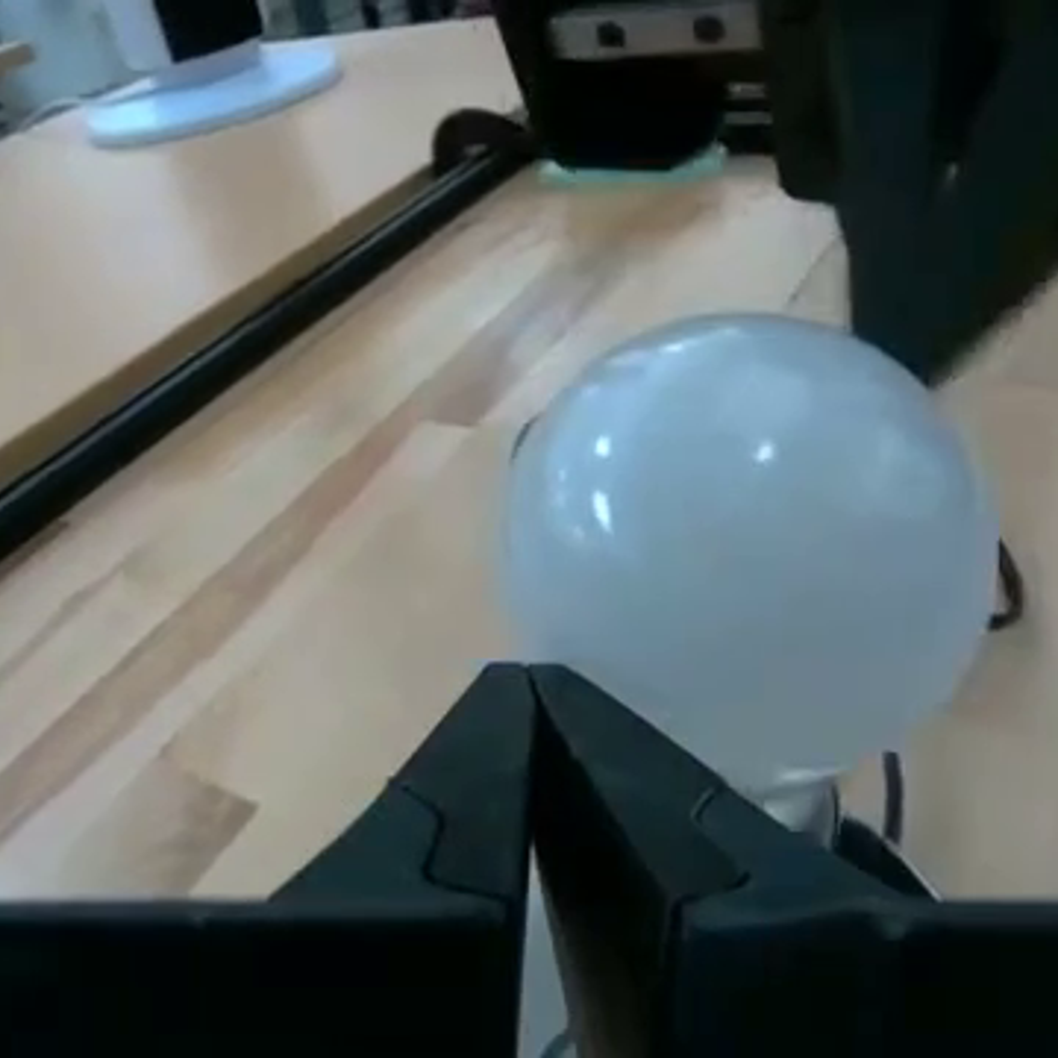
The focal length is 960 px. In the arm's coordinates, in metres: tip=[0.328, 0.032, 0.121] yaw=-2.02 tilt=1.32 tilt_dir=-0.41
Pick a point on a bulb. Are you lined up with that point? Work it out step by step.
Bulb: at (745, 559)
Spot straight below the gripper: below the image
Gap right in the image ≈ 0.026 m
Gap up in the image ≈ 0.010 m
Image right, in the arm's axes = (cos(yaw), sin(yaw)) = (cos(-2.02), sin(-2.02)) = (-0.434, -0.901)
Image up, in the arm's axes = (-sin(yaw), cos(yaw)) = (0.901, -0.434)
Move = gap right × image right + gap up × image up = 0.026 × (-0.434, -0.901) + 0.010 × (0.901, -0.434) = (-0.002, -0.028) m
Target = tip + move = (0.328, 0.032) + (-0.002, -0.028) = (0.326, 0.004) m
Distance to move = √((-0.002)² + (-0.028)²) = 0.028 m
Lined up (within 0.02 m)? 0.028 ≥ 0.02, so no
